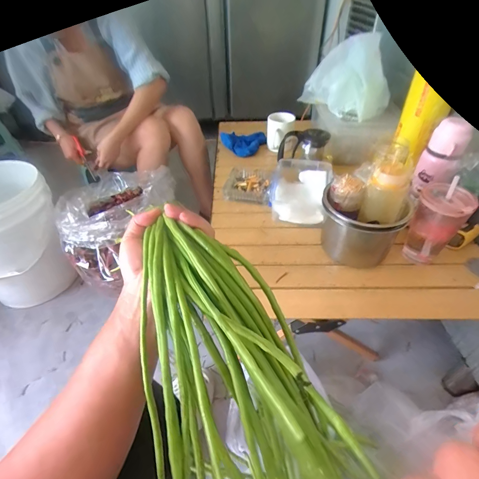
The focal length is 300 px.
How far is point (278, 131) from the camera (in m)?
0.893
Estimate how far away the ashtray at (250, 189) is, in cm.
80.0
